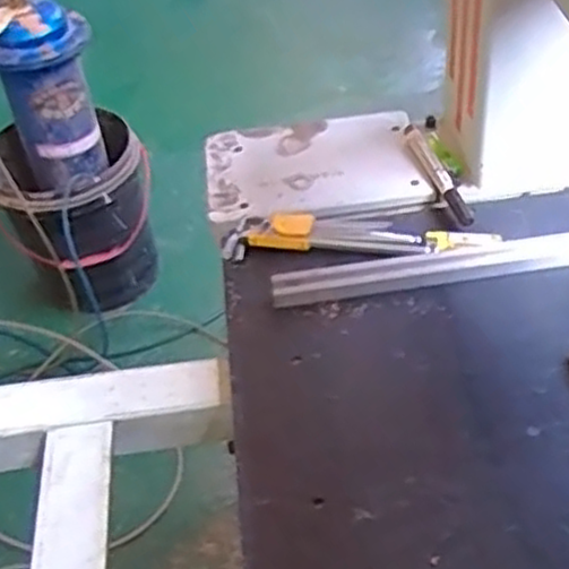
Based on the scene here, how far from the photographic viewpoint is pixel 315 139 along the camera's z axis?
38.30 inches

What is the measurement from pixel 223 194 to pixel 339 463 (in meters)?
0.376

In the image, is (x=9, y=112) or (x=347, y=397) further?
(x=9, y=112)

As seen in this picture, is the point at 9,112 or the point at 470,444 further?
the point at 9,112

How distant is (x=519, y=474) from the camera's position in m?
0.626

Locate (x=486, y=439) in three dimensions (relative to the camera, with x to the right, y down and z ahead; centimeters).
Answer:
(17.0, 13.0, 65.3)

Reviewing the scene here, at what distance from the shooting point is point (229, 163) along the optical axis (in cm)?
96.7

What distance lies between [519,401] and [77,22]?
4.250 feet

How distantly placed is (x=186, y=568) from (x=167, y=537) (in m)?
0.070

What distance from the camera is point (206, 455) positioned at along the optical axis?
1557 millimetres

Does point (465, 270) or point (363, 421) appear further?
point (465, 270)

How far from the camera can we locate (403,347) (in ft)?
2.420

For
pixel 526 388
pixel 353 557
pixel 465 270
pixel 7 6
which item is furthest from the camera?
pixel 7 6

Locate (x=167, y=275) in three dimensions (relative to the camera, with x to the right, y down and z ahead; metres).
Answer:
(-0.299, -0.022, 2.124)

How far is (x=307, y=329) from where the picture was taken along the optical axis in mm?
775

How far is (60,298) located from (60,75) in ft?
1.756

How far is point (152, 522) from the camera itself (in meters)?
1.540

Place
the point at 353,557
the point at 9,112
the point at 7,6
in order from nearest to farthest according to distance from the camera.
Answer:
the point at 353,557 < the point at 7,6 < the point at 9,112

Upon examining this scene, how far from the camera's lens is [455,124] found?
0.918 meters

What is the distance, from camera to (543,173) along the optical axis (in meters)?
0.868

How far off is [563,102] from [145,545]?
1.137m

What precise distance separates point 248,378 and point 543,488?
0.280 m

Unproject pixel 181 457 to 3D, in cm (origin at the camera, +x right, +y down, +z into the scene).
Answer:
(-19.5, 33.1, 153.6)
